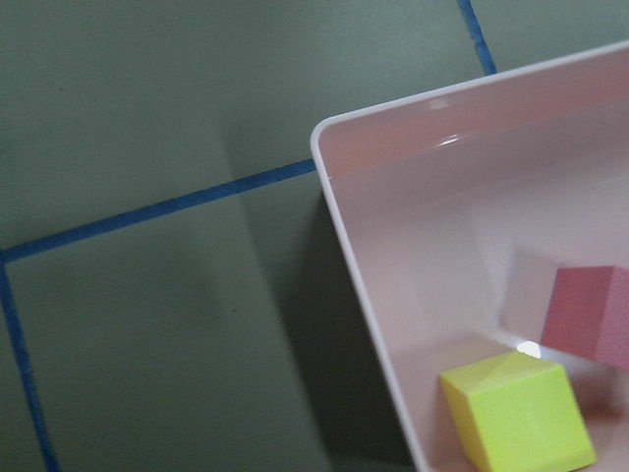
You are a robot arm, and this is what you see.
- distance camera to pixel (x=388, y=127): 276 millimetres
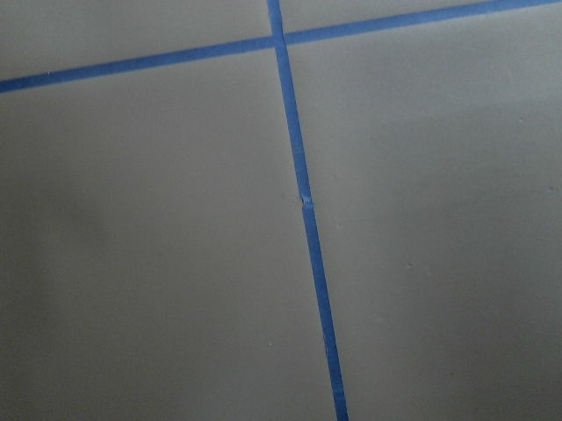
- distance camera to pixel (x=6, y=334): 336 millimetres
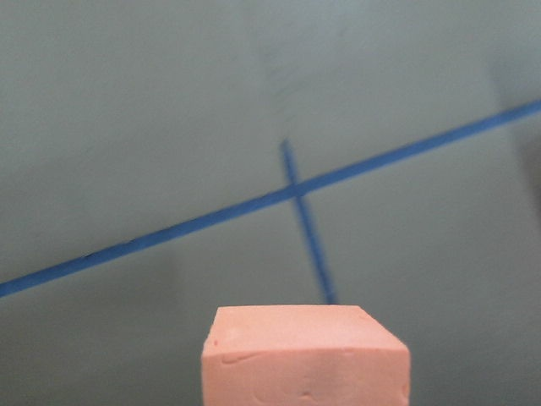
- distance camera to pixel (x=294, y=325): 129 millimetres
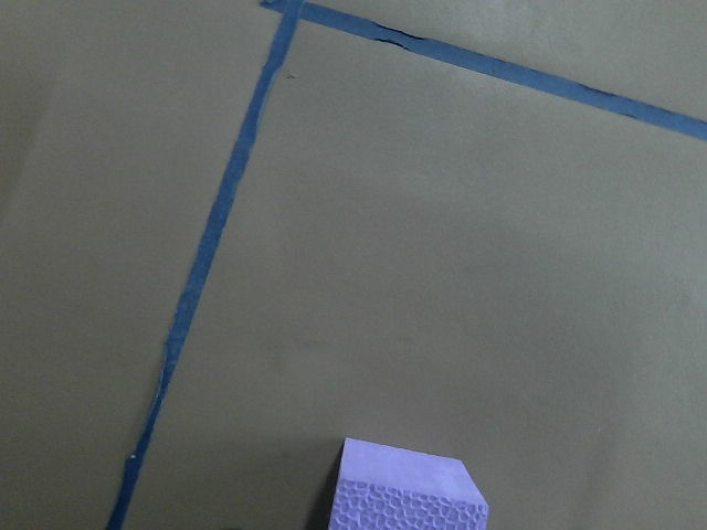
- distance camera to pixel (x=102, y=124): 276 millimetres
